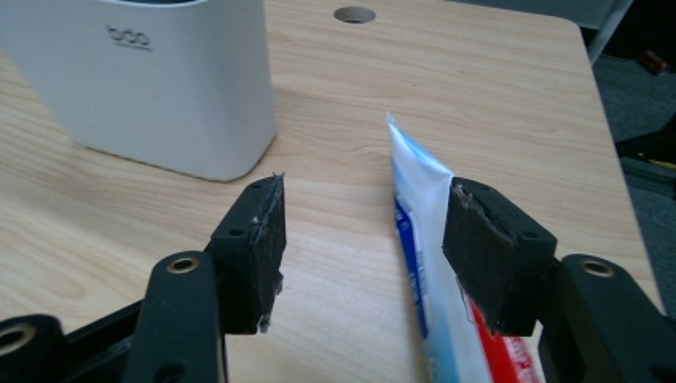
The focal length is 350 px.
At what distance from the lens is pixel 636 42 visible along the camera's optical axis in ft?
5.031

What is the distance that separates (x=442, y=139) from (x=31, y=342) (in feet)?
0.810

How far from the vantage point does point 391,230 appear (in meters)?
0.202

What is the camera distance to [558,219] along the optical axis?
0.210 m

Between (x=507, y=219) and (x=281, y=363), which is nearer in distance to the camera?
(x=507, y=219)

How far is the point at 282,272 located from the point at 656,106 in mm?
1738

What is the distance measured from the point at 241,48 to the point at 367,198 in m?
0.111

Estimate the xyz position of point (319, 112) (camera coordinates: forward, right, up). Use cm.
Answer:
(27.5, -1.4, 6.2)

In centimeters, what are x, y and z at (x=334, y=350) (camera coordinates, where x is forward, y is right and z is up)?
(15.8, -0.2, -7.3)

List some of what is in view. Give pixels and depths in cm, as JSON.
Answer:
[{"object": "white holder", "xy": [150, 78], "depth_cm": 16.7}, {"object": "tube", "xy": [418, 240], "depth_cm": 17.2}]

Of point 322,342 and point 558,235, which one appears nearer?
point 322,342

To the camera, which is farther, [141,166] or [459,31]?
[459,31]

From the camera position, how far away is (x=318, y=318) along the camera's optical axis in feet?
0.550

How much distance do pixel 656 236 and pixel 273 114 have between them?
116.2 cm

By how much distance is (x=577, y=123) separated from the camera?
27.3 cm

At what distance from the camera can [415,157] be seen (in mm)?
178

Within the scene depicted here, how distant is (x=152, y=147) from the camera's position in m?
0.213

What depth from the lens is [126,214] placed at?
0.206m
